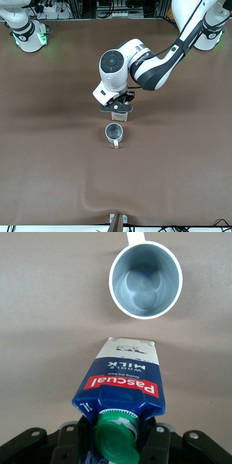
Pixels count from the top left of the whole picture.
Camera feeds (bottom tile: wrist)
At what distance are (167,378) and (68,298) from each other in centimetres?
21.6

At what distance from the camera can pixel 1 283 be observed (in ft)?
1.072

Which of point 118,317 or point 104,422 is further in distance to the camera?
point 118,317

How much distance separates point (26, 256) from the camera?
311mm

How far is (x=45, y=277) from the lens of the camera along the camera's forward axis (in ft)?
1.032

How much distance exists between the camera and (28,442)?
0.343 feet

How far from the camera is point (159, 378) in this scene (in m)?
0.154

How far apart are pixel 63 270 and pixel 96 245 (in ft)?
0.214

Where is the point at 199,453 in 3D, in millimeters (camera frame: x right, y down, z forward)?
(43, 54, 91)

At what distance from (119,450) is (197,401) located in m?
0.252

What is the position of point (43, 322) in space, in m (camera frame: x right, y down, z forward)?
(-0.124, -0.043, 0.332)

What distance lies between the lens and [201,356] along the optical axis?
0.307 metres

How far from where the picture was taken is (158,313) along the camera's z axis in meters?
0.218

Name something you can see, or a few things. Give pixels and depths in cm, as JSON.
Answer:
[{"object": "green cap", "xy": [114, 439], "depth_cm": 11.9}, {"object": "milk", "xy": [123, 379], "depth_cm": 14.4}, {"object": "cup", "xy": [145, 280], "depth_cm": 29.0}]

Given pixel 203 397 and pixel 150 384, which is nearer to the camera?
pixel 150 384

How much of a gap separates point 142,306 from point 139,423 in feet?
0.686

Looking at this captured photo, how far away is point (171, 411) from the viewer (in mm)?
336

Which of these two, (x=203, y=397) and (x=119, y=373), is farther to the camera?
(x=203, y=397)
